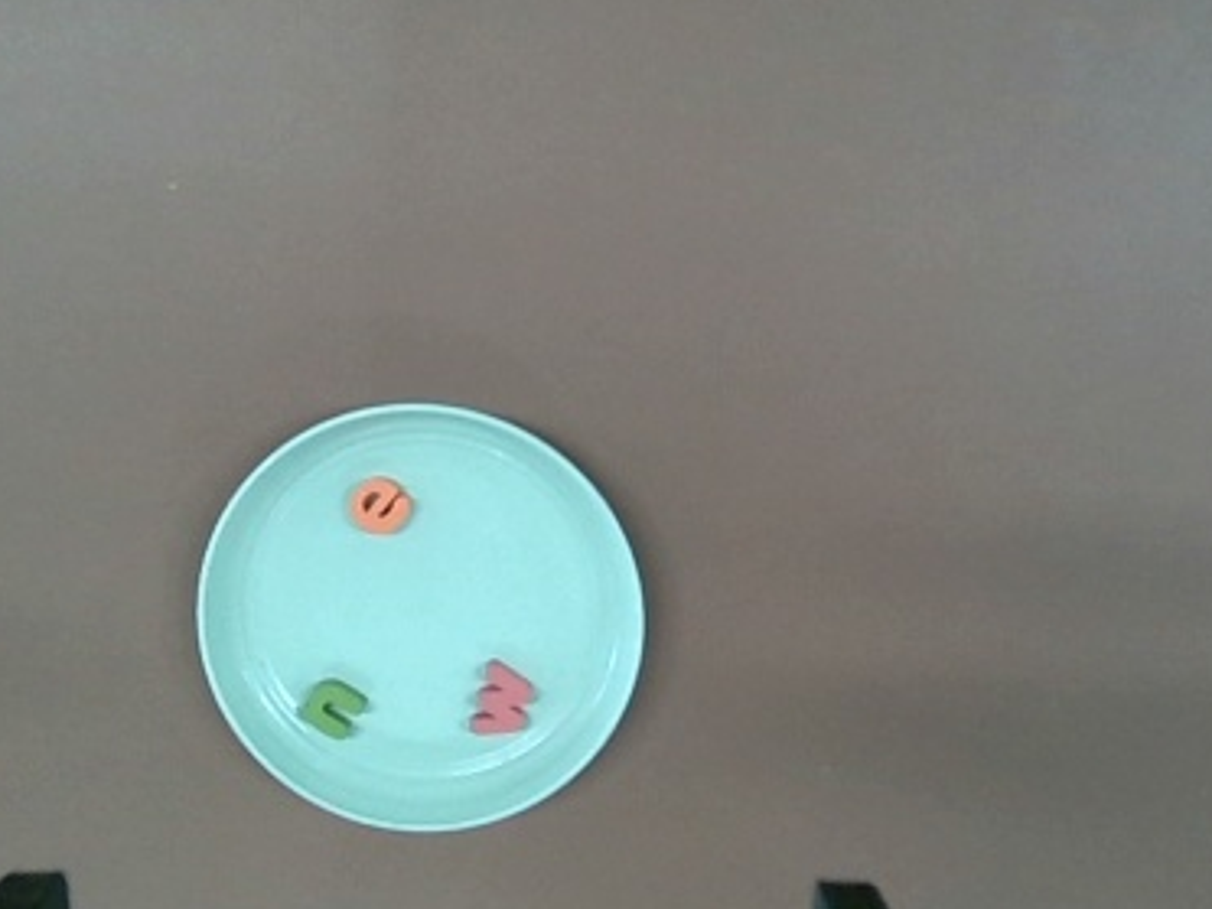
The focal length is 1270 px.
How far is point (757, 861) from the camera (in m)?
0.599
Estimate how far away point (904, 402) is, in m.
0.558
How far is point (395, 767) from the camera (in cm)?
59.0
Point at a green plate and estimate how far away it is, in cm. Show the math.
Position in the image: (434, 627)
Edges: (197, 619), (643, 619)
Apparent size = 643 - 197 = 446 px
Real size ≈ 19.9 cm
Depth = focal length × real size / apparent size = 1270 × 19.9 / 446 = 56.7 cm
